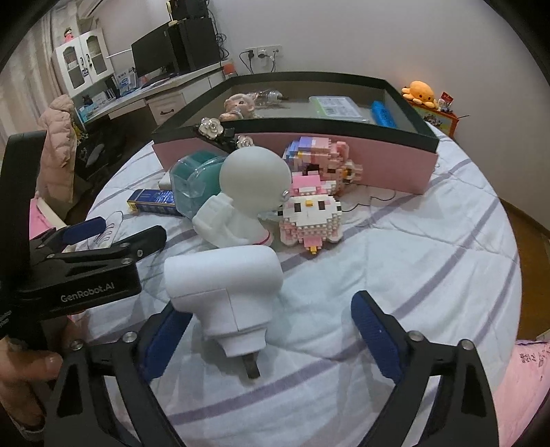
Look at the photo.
### Would you say the blue bar located at 383,113 or the white plug adapter located at 226,285 is farther from the camera?
blue bar

### Estimate the camera's range to the pink-and-white brick-built toy located at 311,216. Answer in cm. Just the number.
13.1

### Checking: how far is the small plush toy located at 238,102 from my camera right now? Answer in cm. Just the number.
23.3

### Estimate, in the real 3D scene, the distance from the blue bar located at 383,113 to the small plush toy located at 238,102. Answer in cm. Just the number.
20.2

### For the shallow pink box located at 395,161 and the point at 422,95, whose distance to the camera is larger?
point at 422,95

### How far into the scene is the point at 320,362, counting from the camera? Answer in cm. Just the number.
9.7

### I'd like the distance from the camera to the point at 426,220. Answer in cm. Just the number.
14.1

